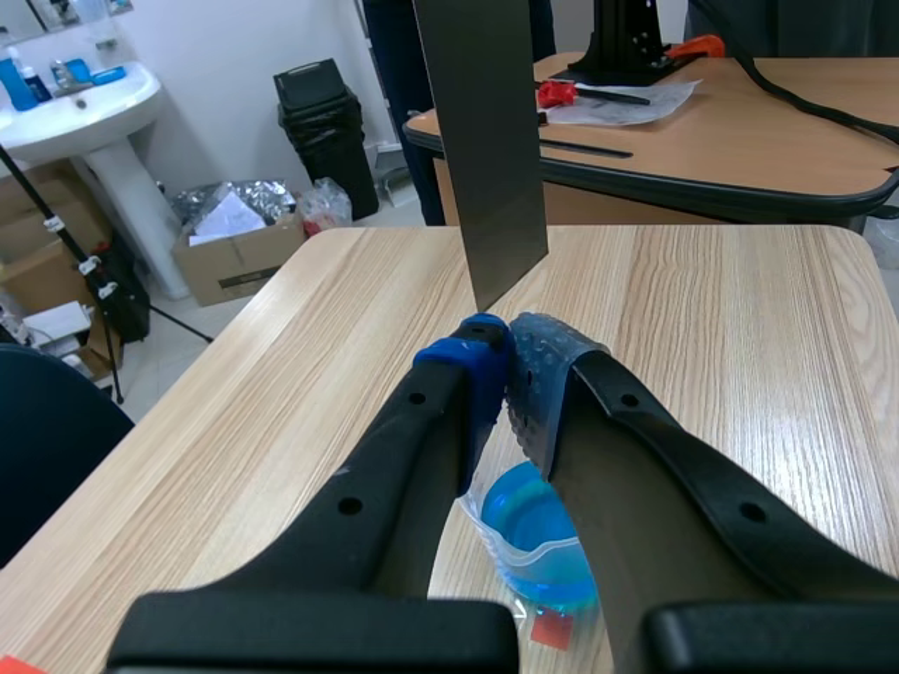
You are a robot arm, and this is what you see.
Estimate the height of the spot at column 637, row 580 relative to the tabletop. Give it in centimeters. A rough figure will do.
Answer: 23
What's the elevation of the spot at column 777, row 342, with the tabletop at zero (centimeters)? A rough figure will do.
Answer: 0
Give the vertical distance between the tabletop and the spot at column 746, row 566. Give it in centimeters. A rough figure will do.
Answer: 25
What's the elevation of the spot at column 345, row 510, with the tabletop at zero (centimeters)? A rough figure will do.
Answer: 26
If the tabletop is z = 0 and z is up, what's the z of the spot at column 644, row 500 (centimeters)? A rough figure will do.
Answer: 24
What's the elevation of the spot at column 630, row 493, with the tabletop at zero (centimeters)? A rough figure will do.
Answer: 24
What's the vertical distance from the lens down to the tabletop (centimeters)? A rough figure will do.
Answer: 31
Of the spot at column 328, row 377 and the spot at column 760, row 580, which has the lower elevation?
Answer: spot at column 328, row 377
